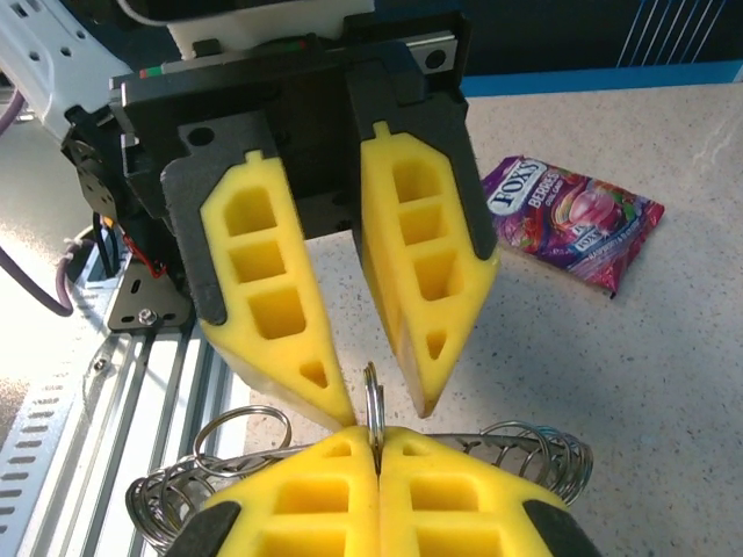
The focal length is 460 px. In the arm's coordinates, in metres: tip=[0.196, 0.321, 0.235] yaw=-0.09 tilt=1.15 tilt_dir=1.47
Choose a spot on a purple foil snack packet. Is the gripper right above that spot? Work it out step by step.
Purple foil snack packet: at (578, 223)
Spot straight below the gripper: below the picture
Gap right in the picture ≈ 0.179 m
Gap up in the picture ≈ 0.262 m
Picture right, in the arm's axes = (cos(yaw), sin(yaw)) = (cos(-0.09), sin(-0.09)) = (0.996, -0.090)
Picture up, in the arm's axes = (-sin(yaw), cos(yaw)) = (0.090, 0.996)
Move = gap right × picture right + gap up × picture up = 0.179 × (0.996, -0.090) + 0.262 × (0.090, 0.996) = (0.202, 0.245) m
New position = tip + move = (0.196, 0.321) + (0.202, 0.245) = (0.398, 0.566) m
Distance to move = √(0.202² + 0.245²) = 0.318 m
Lined up (within 0.02 m)? 0.318 ≥ 0.02, so no
